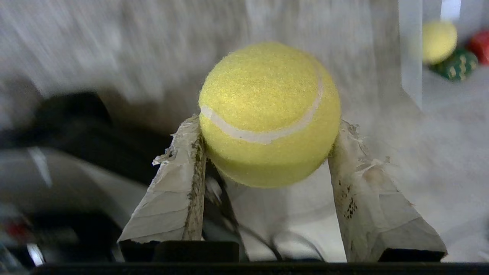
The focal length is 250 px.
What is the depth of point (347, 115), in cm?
51.4
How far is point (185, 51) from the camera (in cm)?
45.6
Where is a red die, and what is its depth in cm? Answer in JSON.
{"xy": [478, 46], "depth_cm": 41.7}
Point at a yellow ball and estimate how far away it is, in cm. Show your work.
Pixel: (438, 31)
Edge pixels: (439, 21), (439, 62)
Size in the image = 62 − 21 = 41 px
Actual size ≈ 7.1 cm
Distance = focal length × actual size / size in the image = 250 × 7.1 / 41 = 43.3 cm
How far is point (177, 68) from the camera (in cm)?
47.2
